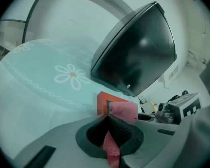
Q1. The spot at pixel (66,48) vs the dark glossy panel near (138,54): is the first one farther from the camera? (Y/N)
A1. Y

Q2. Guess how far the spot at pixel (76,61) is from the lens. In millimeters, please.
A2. Approximately 302 mm.

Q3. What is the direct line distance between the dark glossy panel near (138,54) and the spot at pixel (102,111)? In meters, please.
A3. It's about 0.251 m.

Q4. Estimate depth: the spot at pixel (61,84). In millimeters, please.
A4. 155 mm or so.

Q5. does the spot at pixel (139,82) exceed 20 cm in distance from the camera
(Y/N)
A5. Y

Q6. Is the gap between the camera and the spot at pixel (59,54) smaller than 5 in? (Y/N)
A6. N

